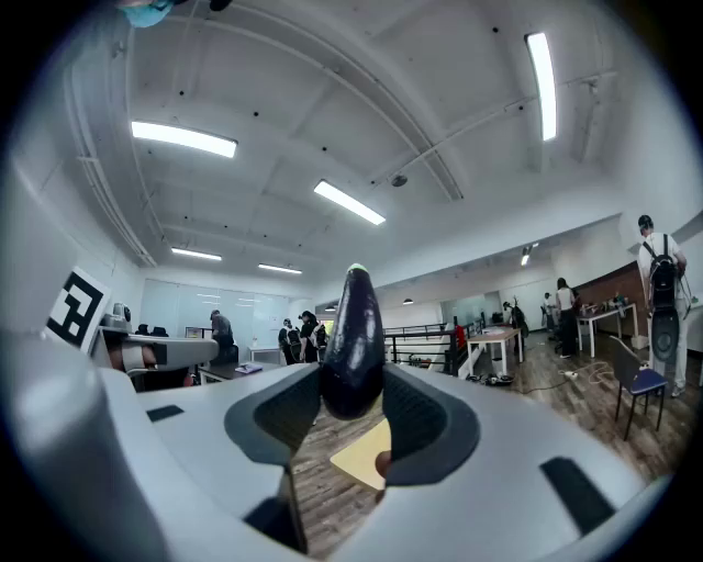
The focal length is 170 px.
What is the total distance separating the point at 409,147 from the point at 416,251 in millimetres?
2118

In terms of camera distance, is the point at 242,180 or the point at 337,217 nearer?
the point at 242,180

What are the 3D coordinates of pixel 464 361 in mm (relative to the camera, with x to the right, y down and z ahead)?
(2647, 1905, 3341)

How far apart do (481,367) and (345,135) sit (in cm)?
545.2

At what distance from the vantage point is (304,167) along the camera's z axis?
2470 mm

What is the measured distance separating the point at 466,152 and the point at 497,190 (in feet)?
3.493

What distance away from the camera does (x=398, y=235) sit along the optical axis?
4002 mm

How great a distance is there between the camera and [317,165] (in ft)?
8.061

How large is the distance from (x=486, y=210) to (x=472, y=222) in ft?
1.170

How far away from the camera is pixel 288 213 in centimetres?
364.1

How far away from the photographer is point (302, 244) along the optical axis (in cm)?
506.3

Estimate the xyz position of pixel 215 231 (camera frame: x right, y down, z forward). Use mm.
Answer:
(-3778, -1414, 3654)

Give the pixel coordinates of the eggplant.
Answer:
(353,340)

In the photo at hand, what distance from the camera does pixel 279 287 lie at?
5596 mm

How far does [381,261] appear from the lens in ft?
14.106

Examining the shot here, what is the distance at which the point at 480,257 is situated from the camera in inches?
100.58

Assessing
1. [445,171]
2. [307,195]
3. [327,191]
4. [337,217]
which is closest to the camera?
[327,191]

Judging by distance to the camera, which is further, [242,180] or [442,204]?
[442,204]
